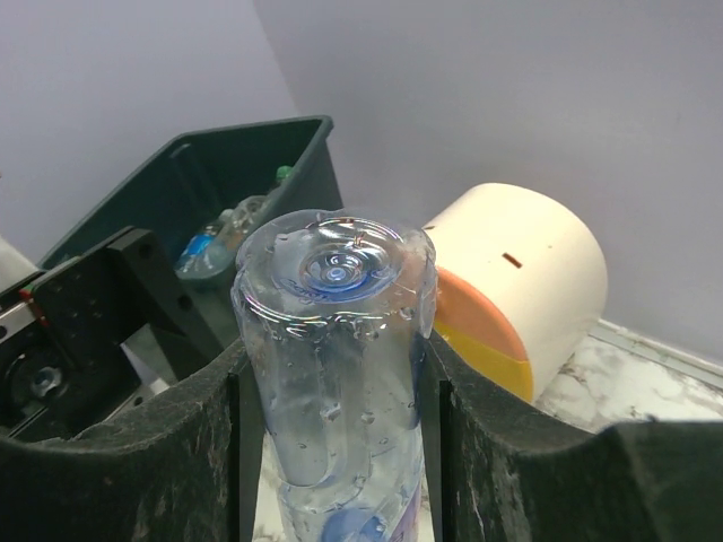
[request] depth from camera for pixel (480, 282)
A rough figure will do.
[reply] 49cm
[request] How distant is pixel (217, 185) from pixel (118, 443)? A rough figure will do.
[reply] 76cm
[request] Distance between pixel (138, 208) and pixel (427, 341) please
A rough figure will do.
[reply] 64cm
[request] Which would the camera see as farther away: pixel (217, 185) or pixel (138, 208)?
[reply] Pixel (217, 185)
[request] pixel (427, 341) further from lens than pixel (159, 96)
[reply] No
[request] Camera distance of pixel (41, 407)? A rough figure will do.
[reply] 22cm
